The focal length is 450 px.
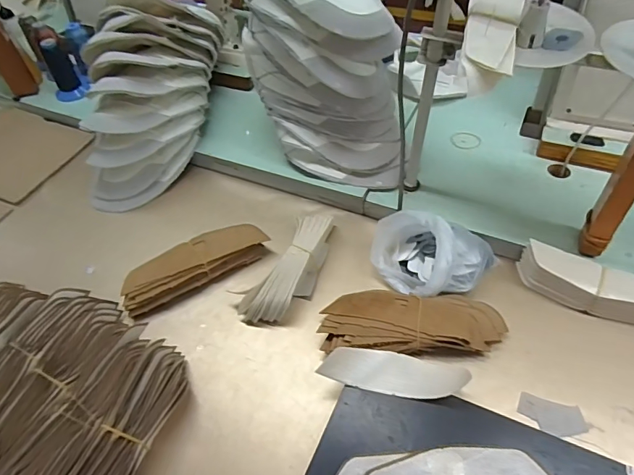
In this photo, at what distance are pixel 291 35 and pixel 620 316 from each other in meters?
0.542

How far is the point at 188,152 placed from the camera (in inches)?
30.41

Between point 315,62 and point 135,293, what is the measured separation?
1.297ft

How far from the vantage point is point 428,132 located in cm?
76.2

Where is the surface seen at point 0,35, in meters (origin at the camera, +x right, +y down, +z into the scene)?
(-0.607, -0.388, 0.857)

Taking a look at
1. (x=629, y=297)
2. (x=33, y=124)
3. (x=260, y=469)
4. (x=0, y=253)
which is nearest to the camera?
(x=260, y=469)

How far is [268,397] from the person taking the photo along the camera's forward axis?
0.527m

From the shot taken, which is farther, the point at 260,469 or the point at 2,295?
the point at 2,295

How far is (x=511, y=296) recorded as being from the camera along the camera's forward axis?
58.7 centimetres

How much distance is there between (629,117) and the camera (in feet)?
2.232

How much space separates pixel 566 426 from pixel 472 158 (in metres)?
0.413

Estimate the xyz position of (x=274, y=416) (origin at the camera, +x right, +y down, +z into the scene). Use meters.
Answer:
(-0.049, 0.206, 0.514)

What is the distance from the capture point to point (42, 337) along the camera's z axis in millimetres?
538

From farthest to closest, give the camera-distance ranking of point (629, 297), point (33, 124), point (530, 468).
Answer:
point (33, 124) → point (629, 297) → point (530, 468)

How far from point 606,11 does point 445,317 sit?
1.608 feet

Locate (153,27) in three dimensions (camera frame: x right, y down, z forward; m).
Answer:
(-0.264, -0.339, 0.724)

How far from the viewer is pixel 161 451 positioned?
0.503 m

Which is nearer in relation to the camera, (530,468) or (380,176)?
(530,468)

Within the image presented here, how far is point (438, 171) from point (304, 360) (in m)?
0.367

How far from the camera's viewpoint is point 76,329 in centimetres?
55.0

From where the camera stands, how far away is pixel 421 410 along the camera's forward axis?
1.576 ft

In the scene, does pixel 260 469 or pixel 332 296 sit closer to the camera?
pixel 260 469

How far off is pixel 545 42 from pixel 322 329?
16.01 inches
